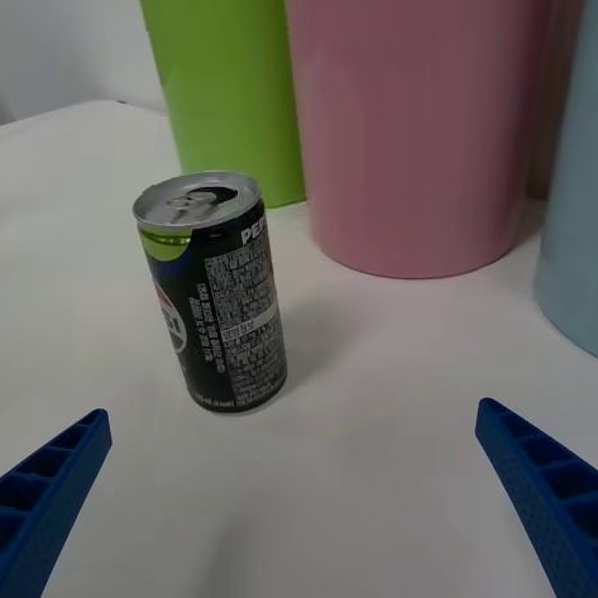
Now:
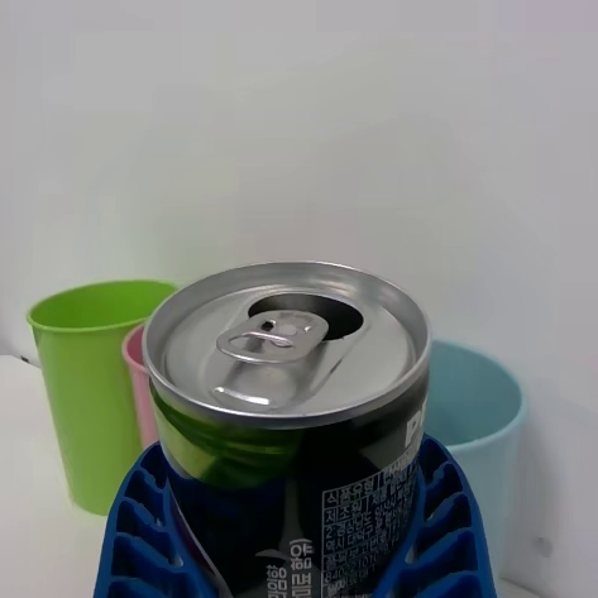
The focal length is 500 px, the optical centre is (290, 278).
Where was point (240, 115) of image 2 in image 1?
out of view
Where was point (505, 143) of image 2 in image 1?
out of view
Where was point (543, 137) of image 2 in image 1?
out of view
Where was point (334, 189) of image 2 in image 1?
out of view
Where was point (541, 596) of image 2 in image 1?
out of view
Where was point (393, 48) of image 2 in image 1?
out of view
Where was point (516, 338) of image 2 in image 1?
out of view
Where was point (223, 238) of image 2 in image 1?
out of view
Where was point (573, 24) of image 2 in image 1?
out of view
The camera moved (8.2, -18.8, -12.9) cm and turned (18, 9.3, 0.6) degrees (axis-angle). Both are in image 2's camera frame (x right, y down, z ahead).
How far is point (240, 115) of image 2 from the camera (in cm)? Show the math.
In image 1: out of view, so can't triangulate
Depth ≈ 48.7 cm
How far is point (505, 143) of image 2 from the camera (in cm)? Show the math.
In image 1: out of view, so can't triangulate
Depth ≈ 36.1 cm
